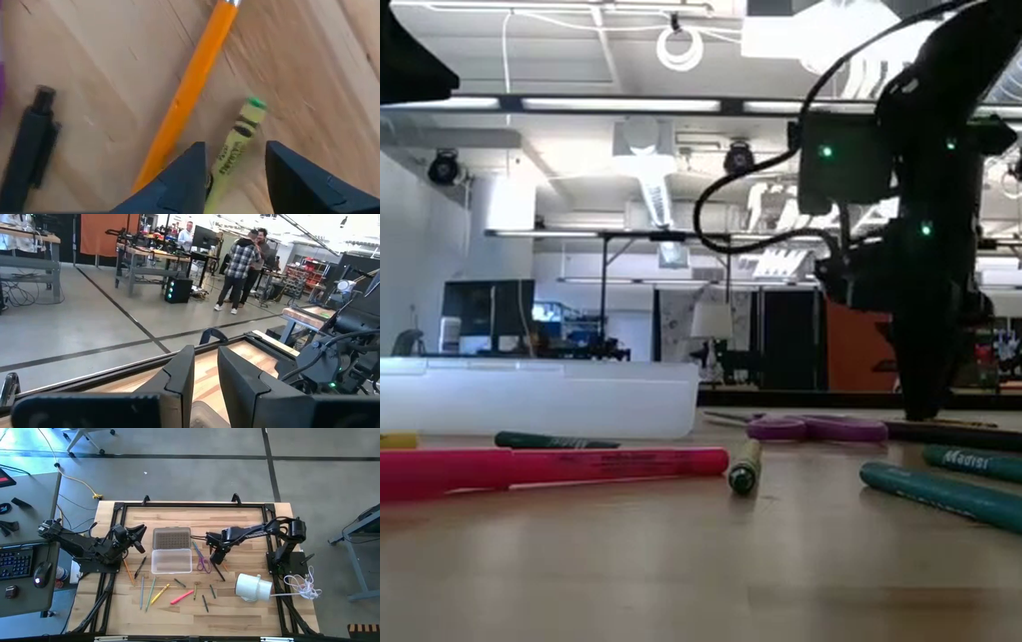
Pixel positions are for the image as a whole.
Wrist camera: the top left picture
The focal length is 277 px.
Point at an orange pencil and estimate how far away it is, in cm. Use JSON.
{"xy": [197, 78], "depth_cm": 10.1}
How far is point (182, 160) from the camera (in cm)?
8.6
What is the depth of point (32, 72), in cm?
10.3
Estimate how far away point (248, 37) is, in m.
0.10
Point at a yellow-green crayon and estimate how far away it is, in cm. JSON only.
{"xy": [236, 148], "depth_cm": 11.1}
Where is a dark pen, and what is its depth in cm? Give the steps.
Position in the image: (28, 148)
Endpoints: (13, 147), (49, 158)
Apparent span = √((49 − 13)² + (158 − 147)²) = 38 px
Physical span ≈ 1.4 cm
Distance from the camera = focal length × physical span ÷ apparent span = 277 × 1.4 ÷ 38 = 10.2 cm
